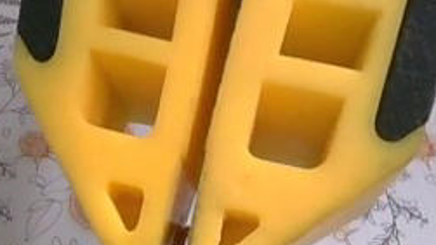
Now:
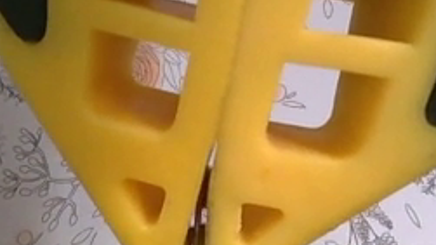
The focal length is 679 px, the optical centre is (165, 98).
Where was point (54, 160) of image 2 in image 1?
out of view
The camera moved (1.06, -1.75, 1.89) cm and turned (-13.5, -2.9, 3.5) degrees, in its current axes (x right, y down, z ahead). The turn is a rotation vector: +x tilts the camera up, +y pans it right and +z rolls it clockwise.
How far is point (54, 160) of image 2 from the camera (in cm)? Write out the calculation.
In image 1: out of view, so can't triangulate
Estimated depth ≈ 31.1 cm
